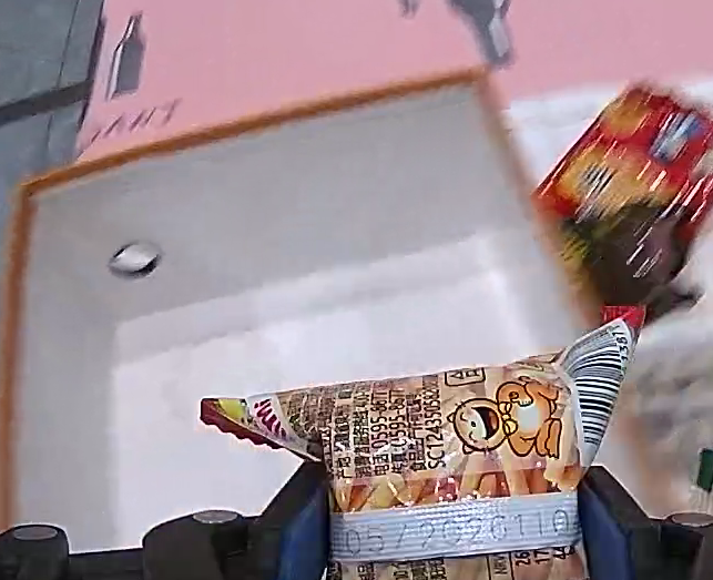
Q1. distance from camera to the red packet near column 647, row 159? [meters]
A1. Maybe 0.420 m.

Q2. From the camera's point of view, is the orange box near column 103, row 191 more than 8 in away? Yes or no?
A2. Yes

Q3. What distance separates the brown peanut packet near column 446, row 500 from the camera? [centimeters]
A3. 13.5 cm, roughly.

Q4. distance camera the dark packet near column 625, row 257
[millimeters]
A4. That's 382 mm.

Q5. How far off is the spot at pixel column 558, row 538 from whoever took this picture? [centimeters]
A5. I'd estimate 13.1 cm.

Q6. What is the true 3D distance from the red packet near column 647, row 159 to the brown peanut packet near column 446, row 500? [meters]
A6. Estimated: 0.335 m.

